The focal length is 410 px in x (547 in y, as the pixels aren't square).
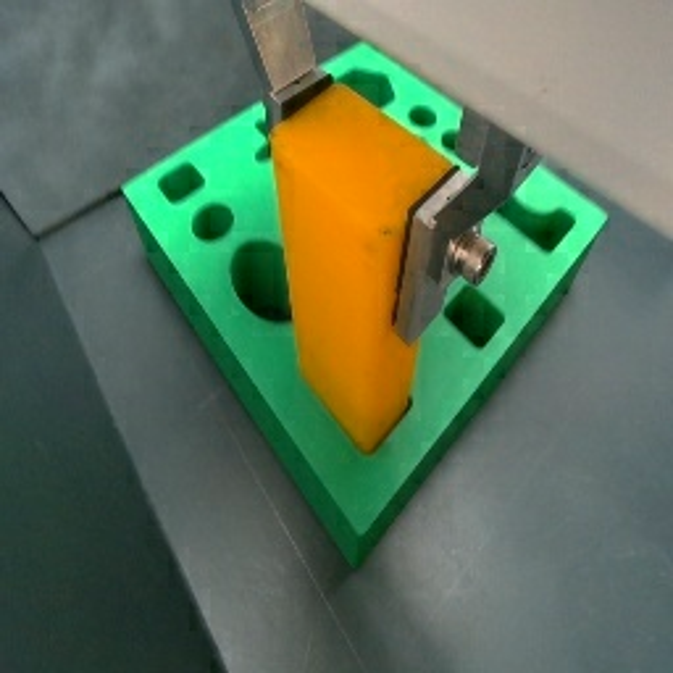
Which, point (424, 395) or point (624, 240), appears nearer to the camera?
point (424, 395)

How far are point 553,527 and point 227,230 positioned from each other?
245 millimetres

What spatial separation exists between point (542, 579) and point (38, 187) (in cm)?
39.8

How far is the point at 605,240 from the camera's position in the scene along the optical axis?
330 mm

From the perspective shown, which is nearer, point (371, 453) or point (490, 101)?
point (490, 101)

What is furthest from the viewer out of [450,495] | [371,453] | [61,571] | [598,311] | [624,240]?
[624,240]

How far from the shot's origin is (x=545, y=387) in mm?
269

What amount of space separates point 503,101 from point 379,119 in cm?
6.7

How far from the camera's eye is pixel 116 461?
9.12 inches

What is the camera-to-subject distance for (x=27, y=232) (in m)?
0.314

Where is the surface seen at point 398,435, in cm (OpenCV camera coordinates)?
(3.4, 3.5, 19.9)

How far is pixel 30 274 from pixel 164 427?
0.126m

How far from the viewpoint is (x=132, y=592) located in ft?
0.588

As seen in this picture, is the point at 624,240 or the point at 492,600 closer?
the point at 492,600

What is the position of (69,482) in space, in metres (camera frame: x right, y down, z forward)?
(-0.118, 0.049, 0.185)

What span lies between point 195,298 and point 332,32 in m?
0.297

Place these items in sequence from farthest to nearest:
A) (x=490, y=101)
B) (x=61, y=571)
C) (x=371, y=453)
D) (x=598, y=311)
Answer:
(x=598, y=311), (x=371, y=453), (x=61, y=571), (x=490, y=101)

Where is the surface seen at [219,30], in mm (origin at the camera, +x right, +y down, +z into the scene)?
(-98, -209, 369)

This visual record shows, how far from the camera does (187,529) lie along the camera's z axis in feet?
0.743

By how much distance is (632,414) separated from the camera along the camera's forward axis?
0.858ft

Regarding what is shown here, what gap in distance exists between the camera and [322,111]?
0.133 metres

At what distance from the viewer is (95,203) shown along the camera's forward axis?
33.7 centimetres

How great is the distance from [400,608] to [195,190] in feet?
0.819
